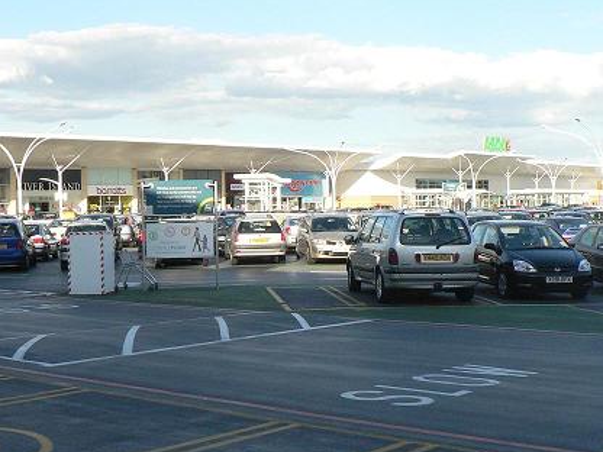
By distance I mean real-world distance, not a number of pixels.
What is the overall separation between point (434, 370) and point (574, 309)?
8163 mm

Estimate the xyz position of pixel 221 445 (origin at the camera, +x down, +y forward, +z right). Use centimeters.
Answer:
(172, 824, -63)

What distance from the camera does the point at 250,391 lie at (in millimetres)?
10798

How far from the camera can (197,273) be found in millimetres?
32250

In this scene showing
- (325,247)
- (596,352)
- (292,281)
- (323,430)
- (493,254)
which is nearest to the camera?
(323,430)

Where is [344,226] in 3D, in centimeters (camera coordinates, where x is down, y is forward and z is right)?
(3, 3698, 148)

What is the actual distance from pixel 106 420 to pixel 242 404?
1.39 m

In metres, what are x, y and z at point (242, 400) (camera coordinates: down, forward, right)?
(1.71, 10.29, -0.57)

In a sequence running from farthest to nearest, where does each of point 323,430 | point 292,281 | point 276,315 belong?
point 292,281 > point 276,315 > point 323,430

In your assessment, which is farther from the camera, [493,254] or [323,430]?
[493,254]

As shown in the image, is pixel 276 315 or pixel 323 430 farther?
pixel 276 315

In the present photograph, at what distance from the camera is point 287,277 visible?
2927cm

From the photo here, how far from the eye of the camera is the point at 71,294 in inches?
967

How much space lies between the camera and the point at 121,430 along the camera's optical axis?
881 cm

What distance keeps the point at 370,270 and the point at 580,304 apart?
416 cm

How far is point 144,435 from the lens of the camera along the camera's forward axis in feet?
28.3

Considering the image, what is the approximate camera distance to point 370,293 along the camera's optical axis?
23560 millimetres

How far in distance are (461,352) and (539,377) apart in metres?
2.23

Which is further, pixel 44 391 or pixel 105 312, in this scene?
pixel 105 312

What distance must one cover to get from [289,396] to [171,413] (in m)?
1.39

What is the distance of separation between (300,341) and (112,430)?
6.56 meters

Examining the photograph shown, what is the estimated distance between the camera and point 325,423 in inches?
358

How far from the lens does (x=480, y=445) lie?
8193 mm
